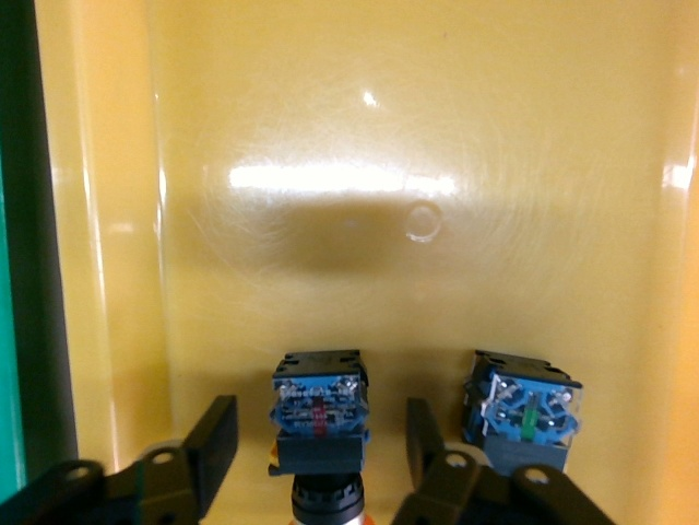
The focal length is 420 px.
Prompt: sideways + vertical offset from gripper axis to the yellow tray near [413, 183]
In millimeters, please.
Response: Go 36 mm right and 91 mm up.

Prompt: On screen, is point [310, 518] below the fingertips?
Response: Yes.

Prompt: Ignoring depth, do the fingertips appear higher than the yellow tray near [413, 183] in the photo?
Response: No.

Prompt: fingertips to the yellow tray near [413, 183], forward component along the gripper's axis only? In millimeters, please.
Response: That'd be 19 mm.

